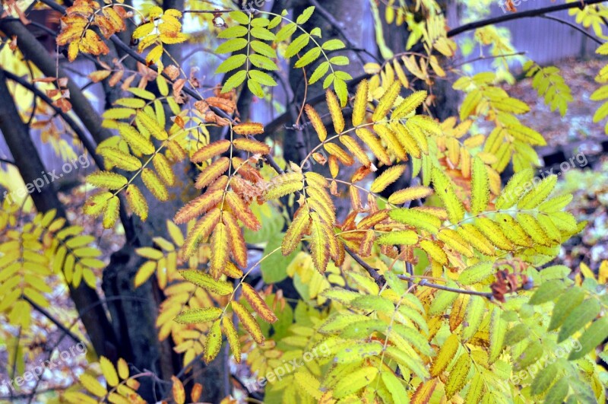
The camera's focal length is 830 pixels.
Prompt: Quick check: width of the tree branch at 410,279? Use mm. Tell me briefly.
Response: The width of the tree branch at 410,279 is 5mm.

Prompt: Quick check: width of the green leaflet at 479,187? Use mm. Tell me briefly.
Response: The width of the green leaflet at 479,187 is 15mm.

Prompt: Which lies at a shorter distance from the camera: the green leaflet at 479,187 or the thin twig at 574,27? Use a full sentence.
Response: The green leaflet at 479,187 and the thin twig at 574,27 differ in depth, and the closer of them is the green leaflet.

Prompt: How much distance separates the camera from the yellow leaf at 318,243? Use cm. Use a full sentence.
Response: The yellow leaf at 318,243 has a depth from the camera of 68.2cm.

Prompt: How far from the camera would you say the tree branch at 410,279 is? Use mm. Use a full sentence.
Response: Relative to the camera, the tree branch at 410,279 sits at a depth of 686mm.

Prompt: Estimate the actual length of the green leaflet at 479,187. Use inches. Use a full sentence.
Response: The span of the green leaflet at 479,187 along its longest direction is 1.9in.

